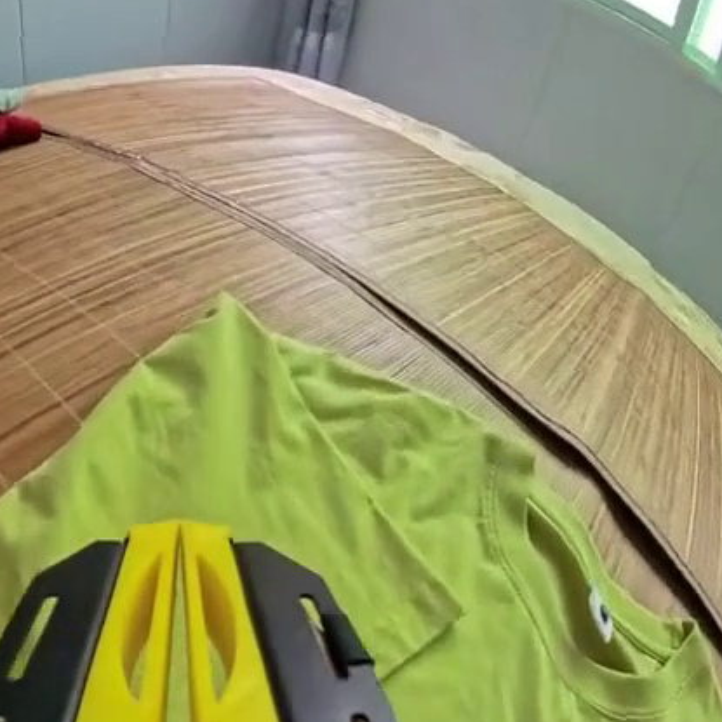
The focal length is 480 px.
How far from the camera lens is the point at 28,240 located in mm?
327

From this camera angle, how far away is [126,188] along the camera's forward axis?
1.391ft

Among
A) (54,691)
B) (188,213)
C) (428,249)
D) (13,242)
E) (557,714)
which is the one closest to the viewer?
(54,691)

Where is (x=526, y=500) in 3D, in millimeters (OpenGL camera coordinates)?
(97, -71, -273)

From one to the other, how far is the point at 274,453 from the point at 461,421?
12.4 cm

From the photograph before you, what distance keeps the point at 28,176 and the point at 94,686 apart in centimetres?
51.7

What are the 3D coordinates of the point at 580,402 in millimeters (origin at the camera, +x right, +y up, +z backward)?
(179, -21, -396)

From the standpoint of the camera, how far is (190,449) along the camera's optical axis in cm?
21.2

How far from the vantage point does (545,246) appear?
27.19 inches

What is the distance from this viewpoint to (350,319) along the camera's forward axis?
1.164 ft

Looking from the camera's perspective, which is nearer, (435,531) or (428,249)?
(435,531)

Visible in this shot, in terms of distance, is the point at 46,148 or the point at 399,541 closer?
the point at 399,541

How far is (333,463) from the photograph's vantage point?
0.798 ft

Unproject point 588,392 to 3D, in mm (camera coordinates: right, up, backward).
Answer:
(195, -13, -416)

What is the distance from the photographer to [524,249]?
24.99 inches

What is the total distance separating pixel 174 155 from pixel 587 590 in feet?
1.779

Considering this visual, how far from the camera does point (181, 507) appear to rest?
18.9cm

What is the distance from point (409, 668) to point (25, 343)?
0.270 metres

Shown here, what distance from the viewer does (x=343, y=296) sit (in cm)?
37.5

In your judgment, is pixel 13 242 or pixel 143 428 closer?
pixel 143 428

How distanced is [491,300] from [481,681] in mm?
343

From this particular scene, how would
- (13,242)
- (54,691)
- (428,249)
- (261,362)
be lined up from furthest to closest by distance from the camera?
1. (428,249)
2. (13,242)
3. (261,362)
4. (54,691)

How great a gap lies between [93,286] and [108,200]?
0.472ft
